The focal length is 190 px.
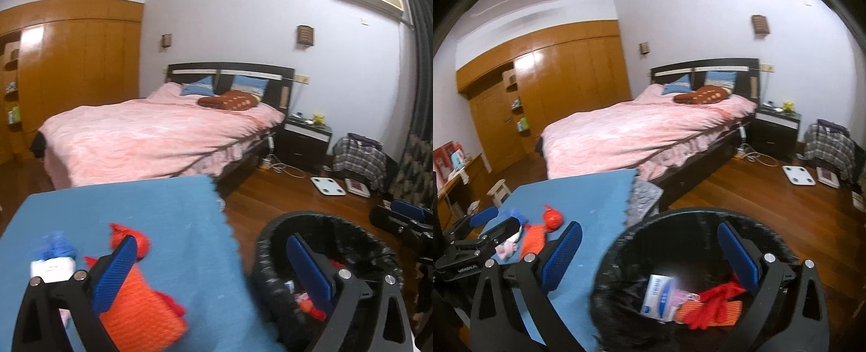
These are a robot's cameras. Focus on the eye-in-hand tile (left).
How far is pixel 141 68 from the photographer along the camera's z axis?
2908 millimetres

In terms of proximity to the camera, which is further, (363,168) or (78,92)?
(78,92)

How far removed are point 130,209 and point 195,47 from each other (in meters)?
2.681

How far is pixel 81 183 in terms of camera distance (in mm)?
476

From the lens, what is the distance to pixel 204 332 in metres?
0.177

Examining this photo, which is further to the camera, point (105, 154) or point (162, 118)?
point (162, 118)

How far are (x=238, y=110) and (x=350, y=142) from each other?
3.776 feet

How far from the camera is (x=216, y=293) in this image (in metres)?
0.234

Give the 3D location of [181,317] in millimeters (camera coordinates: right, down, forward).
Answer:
(-46, 189, 193)

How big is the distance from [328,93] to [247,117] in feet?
3.691

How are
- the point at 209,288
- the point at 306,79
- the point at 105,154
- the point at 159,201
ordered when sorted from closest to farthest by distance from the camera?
the point at 209,288 → the point at 159,201 → the point at 105,154 → the point at 306,79

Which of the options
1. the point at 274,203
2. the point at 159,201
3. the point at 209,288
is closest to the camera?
the point at 209,288

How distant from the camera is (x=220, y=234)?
0.347 m

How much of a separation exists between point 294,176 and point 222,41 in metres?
1.927

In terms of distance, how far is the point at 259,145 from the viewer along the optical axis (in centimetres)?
149.3

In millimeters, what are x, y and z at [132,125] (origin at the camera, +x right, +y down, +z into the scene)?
(-444, -270, 891)

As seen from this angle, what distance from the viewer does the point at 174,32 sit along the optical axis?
2.271 metres

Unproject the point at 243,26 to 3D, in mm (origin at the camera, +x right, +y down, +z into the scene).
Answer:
(351, -1894, 1765)

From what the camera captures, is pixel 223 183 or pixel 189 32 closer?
pixel 223 183

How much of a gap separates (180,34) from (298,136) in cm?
233.4

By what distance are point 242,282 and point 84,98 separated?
3.271 meters

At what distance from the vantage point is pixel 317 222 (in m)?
0.392

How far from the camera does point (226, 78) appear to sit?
2.109m
